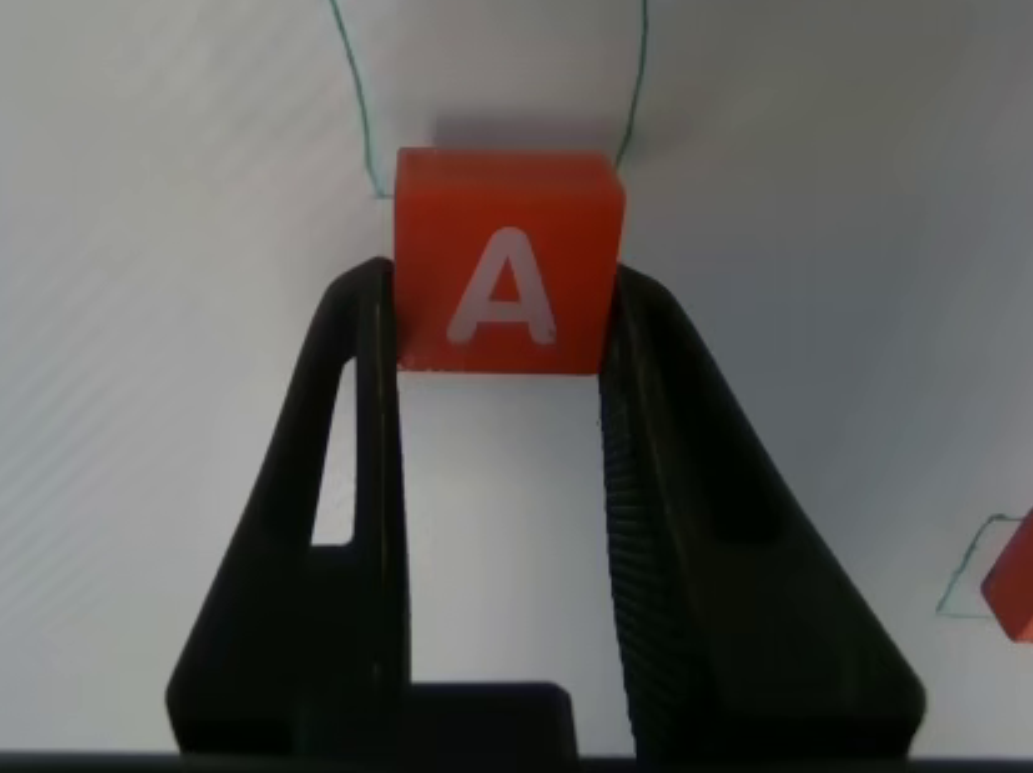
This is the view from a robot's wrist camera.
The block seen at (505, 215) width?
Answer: about 3.1 cm
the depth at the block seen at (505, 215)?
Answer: about 11.0 cm
